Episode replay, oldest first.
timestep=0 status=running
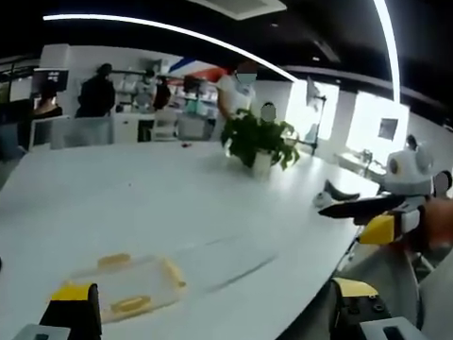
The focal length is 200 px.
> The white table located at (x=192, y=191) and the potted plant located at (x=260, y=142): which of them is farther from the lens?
The potted plant.
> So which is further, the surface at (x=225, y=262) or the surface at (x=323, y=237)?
The surface at (x=323, y=237).
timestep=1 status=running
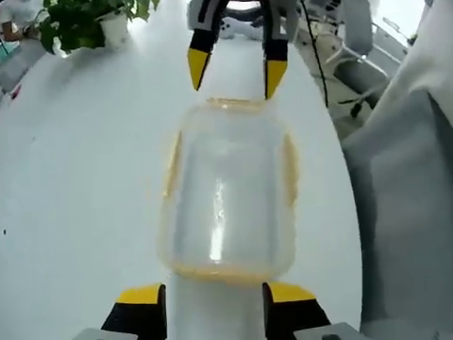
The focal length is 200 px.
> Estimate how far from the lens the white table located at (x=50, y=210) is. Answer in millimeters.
211 millimeters.
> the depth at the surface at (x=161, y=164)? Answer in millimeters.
255 millimeters.
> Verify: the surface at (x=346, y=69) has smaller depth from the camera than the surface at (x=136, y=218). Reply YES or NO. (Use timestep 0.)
NO.
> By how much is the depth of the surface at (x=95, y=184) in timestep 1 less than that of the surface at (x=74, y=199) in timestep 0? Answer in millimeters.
202 millimeters.
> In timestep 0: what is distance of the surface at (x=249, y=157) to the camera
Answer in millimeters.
906 millimeters.
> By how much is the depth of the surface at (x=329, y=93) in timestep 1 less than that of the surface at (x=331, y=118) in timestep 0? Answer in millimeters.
3558 millimeters.
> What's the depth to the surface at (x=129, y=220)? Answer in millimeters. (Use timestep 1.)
214 millimeters.
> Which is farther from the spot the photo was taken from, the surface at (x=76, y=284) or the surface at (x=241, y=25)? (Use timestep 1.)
The surface at (x=241, y=25).
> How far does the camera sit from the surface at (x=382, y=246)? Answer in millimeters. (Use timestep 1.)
204 millimeters.
